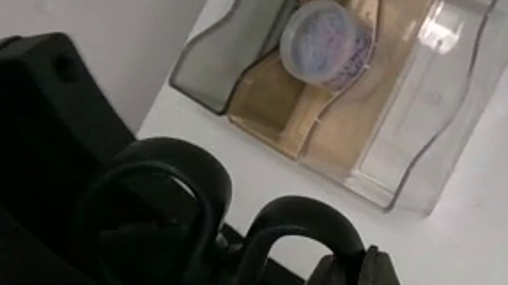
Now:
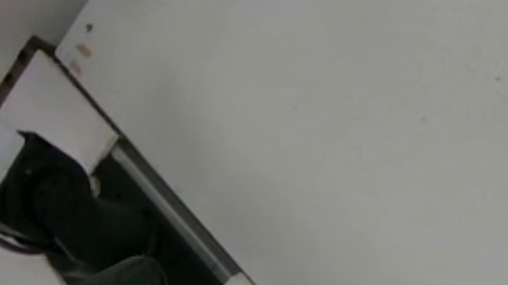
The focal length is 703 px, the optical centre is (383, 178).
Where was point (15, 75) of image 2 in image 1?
out of view
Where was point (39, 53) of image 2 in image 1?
out of view
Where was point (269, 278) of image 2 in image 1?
out of view
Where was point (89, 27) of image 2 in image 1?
out of view
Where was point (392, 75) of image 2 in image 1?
out of view
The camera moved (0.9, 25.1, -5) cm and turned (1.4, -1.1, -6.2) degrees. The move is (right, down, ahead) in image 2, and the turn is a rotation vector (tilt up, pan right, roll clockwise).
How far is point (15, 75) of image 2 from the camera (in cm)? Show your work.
Match in image 1: out of view, so can't triangulate
Depth ≈ 74.8 cm
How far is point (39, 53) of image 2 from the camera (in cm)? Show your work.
Match in image 1: out of view, so can't triangulate
Depth ≈ 73.3 cm
